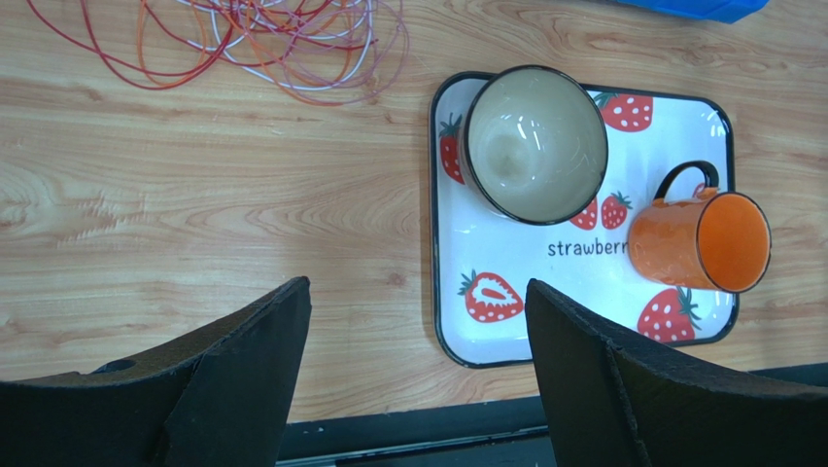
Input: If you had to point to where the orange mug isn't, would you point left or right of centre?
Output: left
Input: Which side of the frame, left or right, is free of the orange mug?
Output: left
